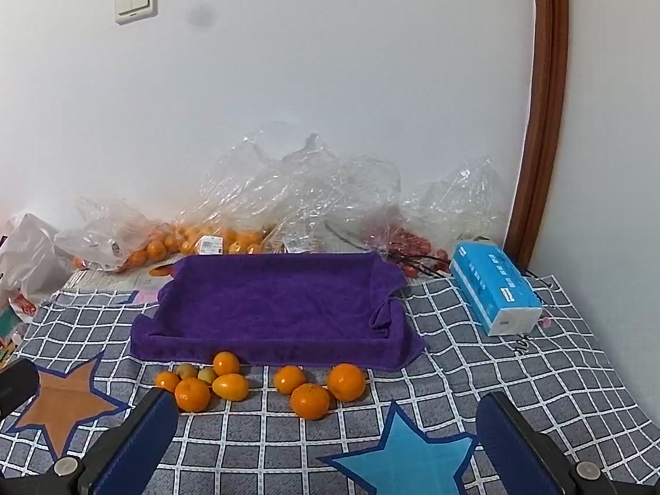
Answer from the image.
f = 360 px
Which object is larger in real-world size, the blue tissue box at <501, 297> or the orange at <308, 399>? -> The blue tissue box.
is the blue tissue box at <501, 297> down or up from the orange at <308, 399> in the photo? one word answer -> Up.
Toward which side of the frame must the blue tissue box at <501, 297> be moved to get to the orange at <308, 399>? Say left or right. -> Left.
